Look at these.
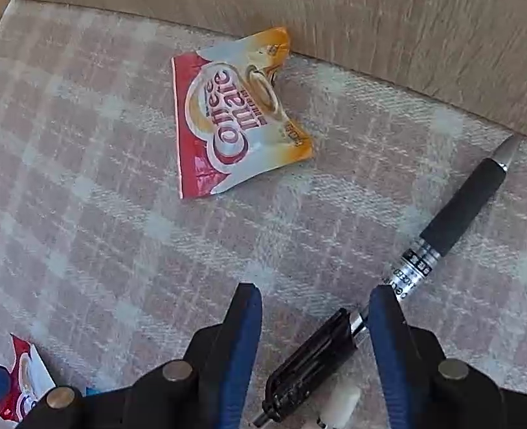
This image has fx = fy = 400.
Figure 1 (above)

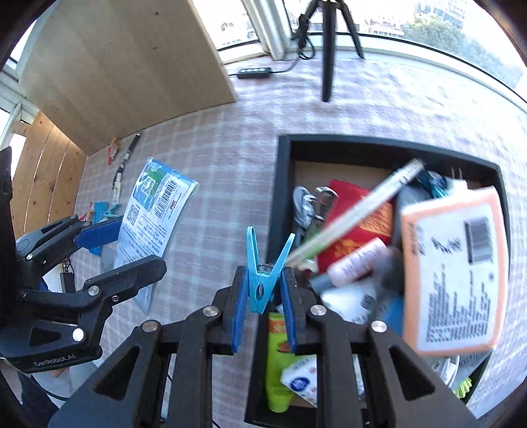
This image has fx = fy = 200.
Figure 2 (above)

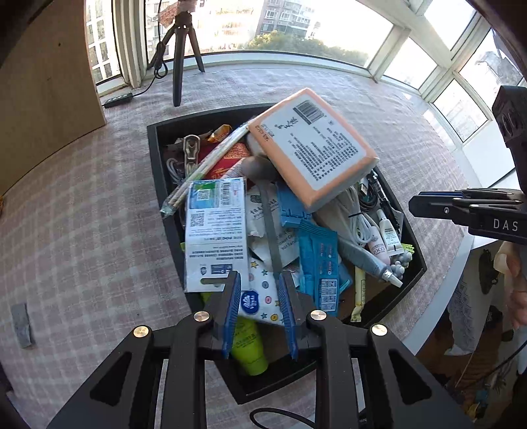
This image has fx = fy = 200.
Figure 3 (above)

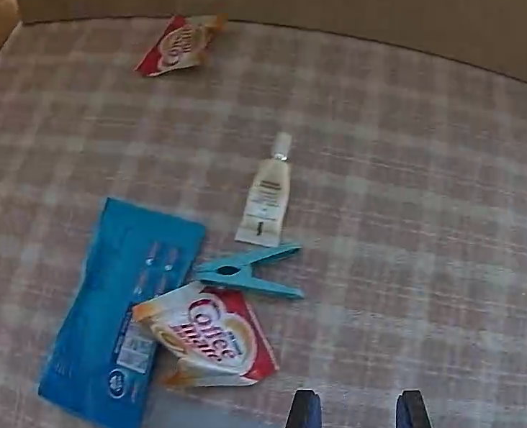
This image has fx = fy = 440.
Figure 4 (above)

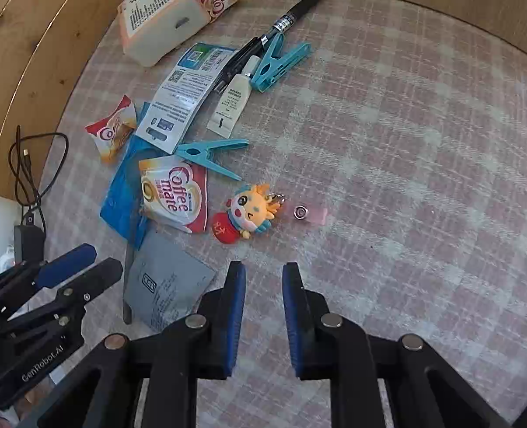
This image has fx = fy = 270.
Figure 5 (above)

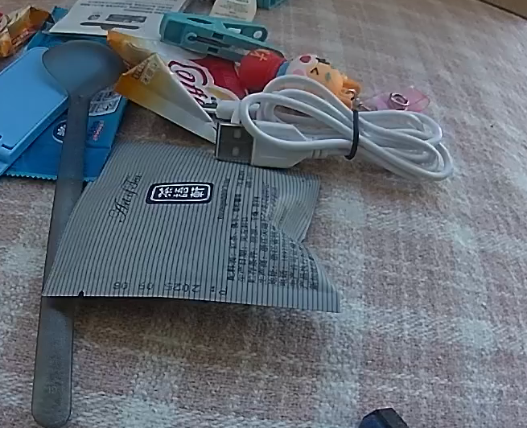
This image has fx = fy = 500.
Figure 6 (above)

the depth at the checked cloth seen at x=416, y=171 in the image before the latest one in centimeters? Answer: About 15.4cm.
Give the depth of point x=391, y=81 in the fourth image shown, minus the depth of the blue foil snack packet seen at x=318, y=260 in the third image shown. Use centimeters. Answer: 10.0cm.
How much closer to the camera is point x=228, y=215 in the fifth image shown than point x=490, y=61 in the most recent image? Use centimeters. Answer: 12.5cm.
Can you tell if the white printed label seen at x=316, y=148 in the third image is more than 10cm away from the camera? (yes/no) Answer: Yes.
